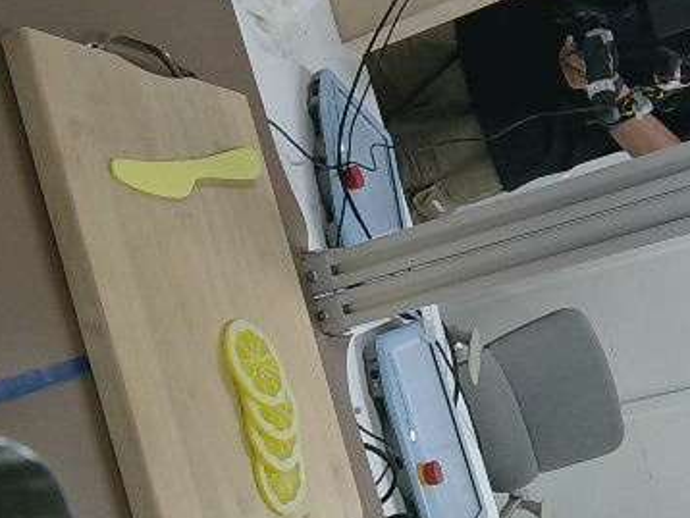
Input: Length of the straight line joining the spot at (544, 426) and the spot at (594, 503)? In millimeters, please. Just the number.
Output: 494
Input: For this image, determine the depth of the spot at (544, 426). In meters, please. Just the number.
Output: 2.245
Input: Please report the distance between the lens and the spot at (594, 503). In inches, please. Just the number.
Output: 101.2
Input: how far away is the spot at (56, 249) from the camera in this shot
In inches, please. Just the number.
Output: 17.9
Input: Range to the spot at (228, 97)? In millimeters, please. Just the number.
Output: 648
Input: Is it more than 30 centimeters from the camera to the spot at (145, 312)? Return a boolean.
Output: True
